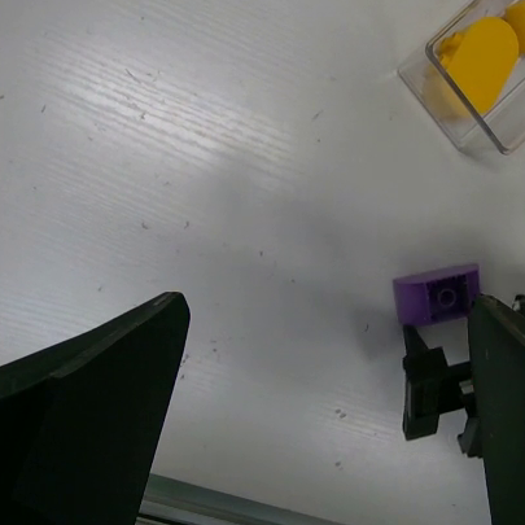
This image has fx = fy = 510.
is the purple brick at 441,296 over 2cm wide
(A) No
(B) Yes
-> (B)
how long the purple brick at 441,296 is?
(A) 20.0cm
(B) 6.1cm
(C) 13.4cm
(D) 9.0cm
-> (B)
i need the depth for the purple brick at 441,296
(A) 17.9cm
(B) 35.2cm
(C) 69.2cm
(D) 9.1cm
-> (B)
